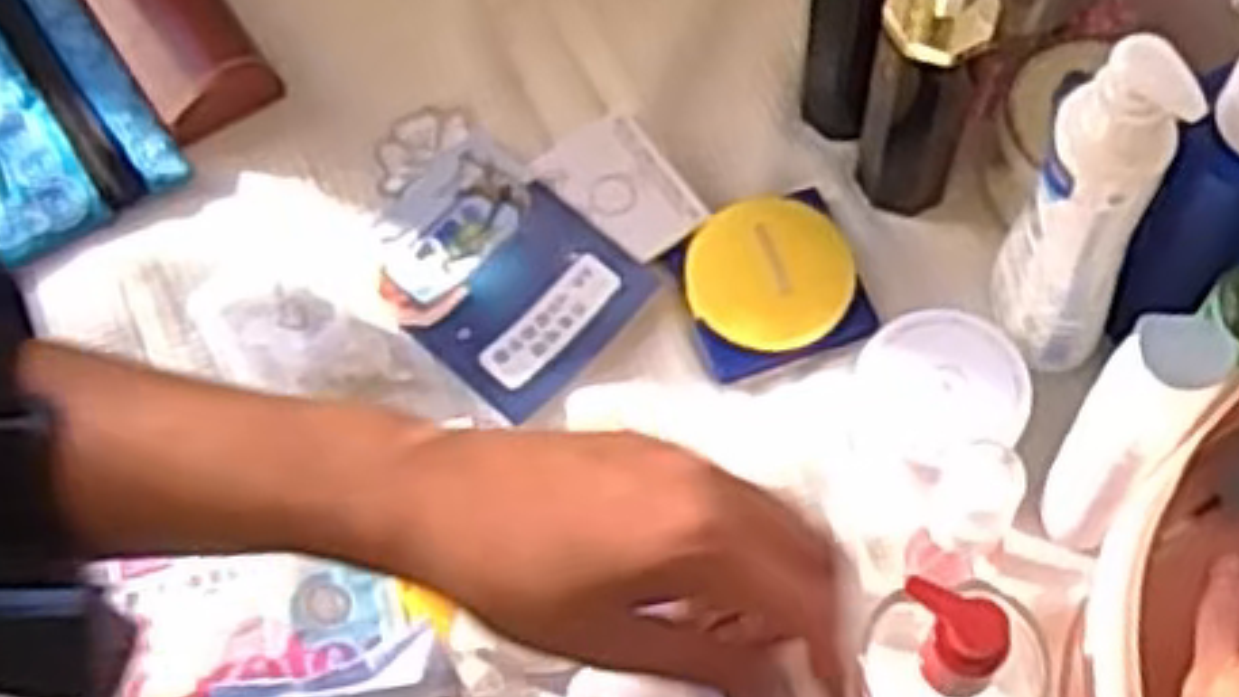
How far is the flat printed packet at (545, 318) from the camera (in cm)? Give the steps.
Edges: (599, 229), (461, 385)
True size ≈ 9.8 cm
Size in the image = √((599 − 461)² + (385 − 229)²) = 208 px
Focal length ≈ 1670 px
Depth = focal length × true size ÷ size in the image = 1670 × 9.8 ÷ 208 = 78.7 cm
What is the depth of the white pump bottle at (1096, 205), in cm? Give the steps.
Edges: (1168, 41), (1027, 361)
True size ≈ 14.3 cm
Size in the image = √((1168 − 1027)² + (361 − 41)²) = 350 px
Depth = focal length × true size ÷ size in the image = 1670 × 14.3 ÷ 350 = 68.2 cm
